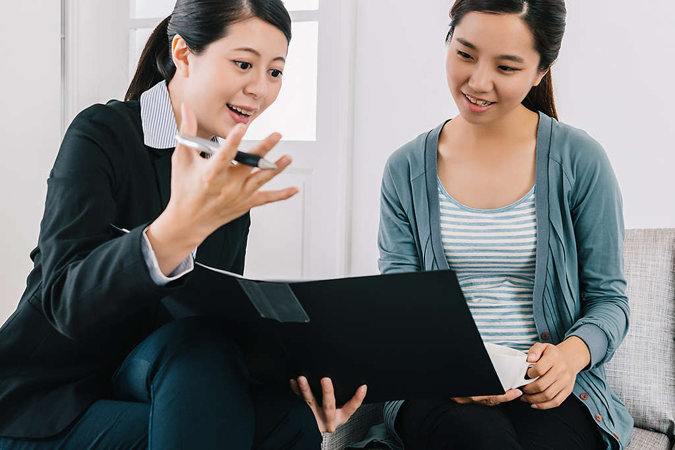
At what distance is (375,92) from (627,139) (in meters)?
0.85

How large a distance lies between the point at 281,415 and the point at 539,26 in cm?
81

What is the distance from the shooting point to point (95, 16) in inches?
106

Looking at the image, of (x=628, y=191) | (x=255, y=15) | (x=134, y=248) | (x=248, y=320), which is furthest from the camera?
(x=628, y=191)

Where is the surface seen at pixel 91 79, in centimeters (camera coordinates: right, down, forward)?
(-96, -57, 269)

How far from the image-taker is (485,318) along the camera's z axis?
1282 mm

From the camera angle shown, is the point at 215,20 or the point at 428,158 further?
the point at 428,158

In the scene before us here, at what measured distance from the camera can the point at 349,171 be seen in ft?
8.07

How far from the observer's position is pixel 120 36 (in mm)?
2775

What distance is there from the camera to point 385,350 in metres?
0.91

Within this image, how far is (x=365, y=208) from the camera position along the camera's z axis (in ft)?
8.04

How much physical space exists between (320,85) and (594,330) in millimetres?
1571

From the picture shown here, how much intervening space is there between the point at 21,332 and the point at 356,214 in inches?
64.2

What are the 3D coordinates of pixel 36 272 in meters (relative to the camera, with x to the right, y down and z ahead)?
(-0.42, 0.07, 0.96)

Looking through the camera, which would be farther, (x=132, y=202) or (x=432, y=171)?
(x=432, y=171)

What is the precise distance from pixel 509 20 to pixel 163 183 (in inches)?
26.0

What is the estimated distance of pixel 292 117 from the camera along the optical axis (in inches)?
102

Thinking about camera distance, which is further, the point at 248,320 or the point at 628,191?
the point at 628,191

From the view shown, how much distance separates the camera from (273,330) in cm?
90

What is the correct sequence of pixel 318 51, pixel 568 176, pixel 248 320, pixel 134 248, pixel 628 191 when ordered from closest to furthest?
pixel 134 248 < pixel 248 320 < pixel 568 176 < pixel 628 191 < pixel 318 51

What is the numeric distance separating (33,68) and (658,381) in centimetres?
217

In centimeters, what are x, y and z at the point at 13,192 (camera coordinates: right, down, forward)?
(-110, -11, 233)

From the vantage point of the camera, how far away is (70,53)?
2.61 m
